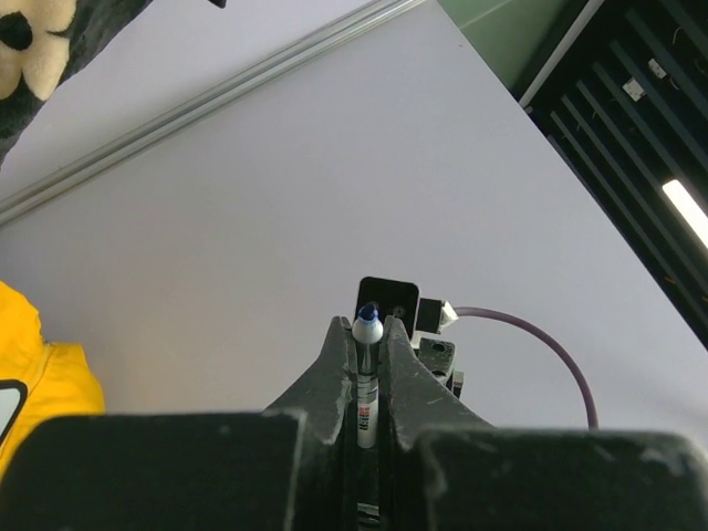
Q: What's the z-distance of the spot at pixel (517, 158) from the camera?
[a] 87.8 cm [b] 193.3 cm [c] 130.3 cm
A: a
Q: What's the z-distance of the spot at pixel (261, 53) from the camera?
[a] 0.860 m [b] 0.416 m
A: a
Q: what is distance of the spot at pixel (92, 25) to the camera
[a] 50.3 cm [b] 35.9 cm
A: b
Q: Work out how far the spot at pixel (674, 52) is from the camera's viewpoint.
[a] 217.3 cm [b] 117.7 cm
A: a
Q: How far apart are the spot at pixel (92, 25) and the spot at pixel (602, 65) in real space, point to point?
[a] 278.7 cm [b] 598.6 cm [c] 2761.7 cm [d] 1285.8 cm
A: a
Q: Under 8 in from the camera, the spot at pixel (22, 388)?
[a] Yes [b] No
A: b
